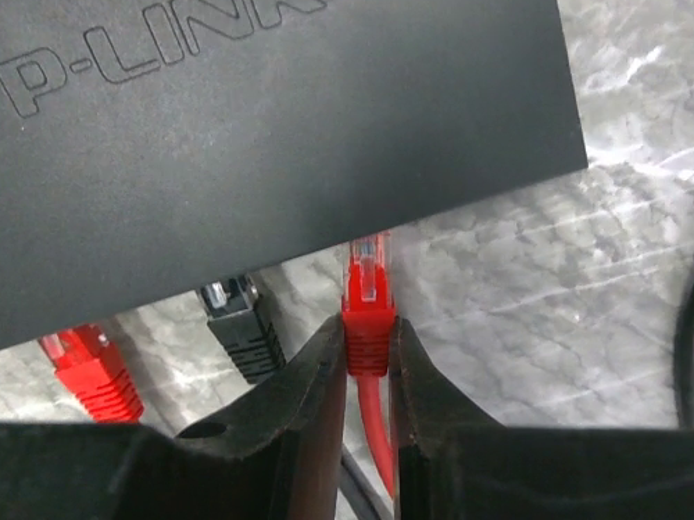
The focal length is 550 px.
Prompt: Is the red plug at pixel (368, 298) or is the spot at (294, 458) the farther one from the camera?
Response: The red plug at pixel (368, 298).

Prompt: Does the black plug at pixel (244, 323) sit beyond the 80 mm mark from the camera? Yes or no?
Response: Yes.

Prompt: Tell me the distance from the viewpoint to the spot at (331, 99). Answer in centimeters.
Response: Around 10.5 cm.

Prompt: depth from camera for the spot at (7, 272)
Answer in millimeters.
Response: Around 123 mm.

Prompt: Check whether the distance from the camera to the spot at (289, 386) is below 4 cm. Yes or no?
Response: No.

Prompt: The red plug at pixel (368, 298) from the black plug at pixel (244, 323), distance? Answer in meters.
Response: Around 0.031 m.

